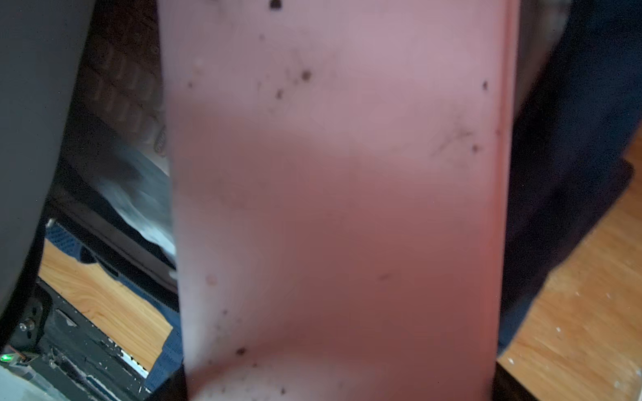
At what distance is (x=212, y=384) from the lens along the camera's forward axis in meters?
0.066

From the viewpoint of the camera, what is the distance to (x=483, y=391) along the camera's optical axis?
0.061 meters

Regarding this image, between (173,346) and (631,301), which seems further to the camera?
(173,346)

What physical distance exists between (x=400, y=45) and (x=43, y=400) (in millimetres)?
552

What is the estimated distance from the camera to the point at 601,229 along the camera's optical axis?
15.2 centimetres

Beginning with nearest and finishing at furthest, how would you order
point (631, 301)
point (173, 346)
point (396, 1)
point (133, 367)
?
point (396, 1) → point (631, 301) → point (173, 346) → point (133, 367)

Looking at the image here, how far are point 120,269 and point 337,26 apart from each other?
18.5 centimetres

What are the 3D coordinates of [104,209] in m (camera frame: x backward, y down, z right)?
(-0.189, 0.006, -0.140)

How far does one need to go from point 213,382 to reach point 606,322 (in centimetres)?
22.7

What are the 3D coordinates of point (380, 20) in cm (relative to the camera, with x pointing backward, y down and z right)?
(-5.5, -3.3, 1.2)

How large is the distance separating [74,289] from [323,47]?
391 mm

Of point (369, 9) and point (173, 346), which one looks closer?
point (369, 9)

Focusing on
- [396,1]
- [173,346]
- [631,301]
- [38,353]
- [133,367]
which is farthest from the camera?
[38,353]

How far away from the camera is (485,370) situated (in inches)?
2.39

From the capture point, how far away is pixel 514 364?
179mm

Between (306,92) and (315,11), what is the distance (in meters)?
0.015

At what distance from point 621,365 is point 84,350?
1.628 ft

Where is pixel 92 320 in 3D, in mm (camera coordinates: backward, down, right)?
(-314, 124, -247)

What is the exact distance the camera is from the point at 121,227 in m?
0.185

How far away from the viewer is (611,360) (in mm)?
159

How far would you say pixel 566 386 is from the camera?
6.68 inches

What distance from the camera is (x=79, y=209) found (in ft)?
0.609

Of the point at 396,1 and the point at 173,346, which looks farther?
the point at 173,346
